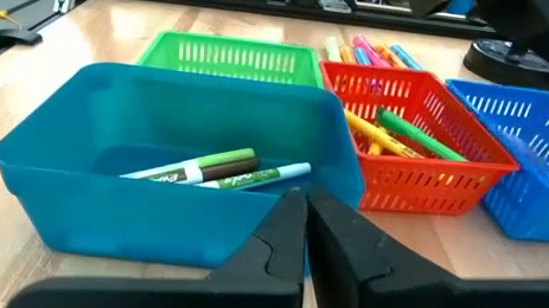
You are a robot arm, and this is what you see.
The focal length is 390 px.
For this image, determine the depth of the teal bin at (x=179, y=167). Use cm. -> 26.9
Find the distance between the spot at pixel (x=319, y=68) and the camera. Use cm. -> 34.4
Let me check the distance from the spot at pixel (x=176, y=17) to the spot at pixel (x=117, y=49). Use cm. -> 15.6
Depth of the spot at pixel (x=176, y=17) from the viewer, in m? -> 0.590
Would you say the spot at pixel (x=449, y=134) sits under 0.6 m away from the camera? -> yes
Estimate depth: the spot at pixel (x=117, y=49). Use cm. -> 46.4
